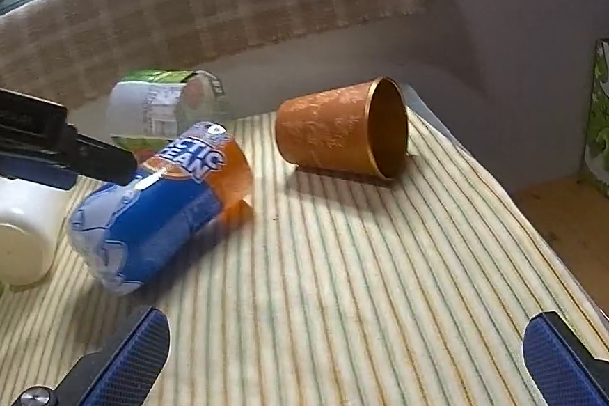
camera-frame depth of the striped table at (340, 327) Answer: Depth: 21.2 cm.
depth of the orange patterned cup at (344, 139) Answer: Depth: 28.8 cm.
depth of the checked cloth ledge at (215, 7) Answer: Depth: 40.4 cm.
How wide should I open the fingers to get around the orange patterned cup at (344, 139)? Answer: About 6.6 cm across.
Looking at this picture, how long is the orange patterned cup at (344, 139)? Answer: 10.0 cm end to end.
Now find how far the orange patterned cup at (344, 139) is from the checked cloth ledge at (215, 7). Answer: Approximately 23.3 cm.
